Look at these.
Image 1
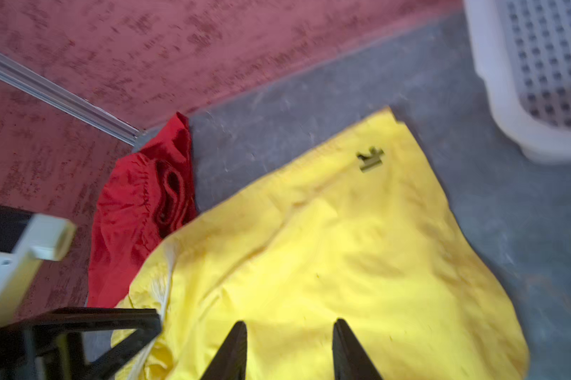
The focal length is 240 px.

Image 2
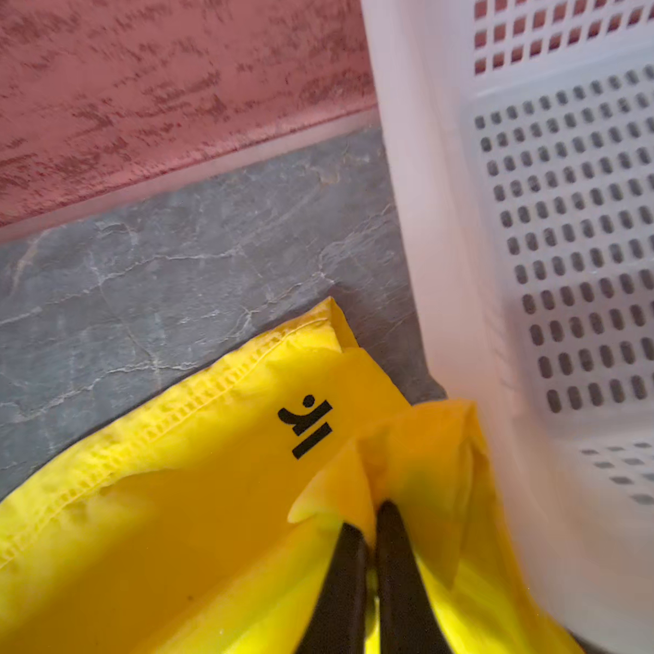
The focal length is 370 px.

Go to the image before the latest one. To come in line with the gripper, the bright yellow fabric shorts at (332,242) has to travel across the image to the left.
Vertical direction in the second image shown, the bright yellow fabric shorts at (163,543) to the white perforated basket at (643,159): up.
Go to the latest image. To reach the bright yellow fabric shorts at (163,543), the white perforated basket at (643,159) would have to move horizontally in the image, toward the left.
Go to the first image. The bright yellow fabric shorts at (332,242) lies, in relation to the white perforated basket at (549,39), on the left side of it in the image.
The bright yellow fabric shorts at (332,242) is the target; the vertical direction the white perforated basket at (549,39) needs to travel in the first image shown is down.
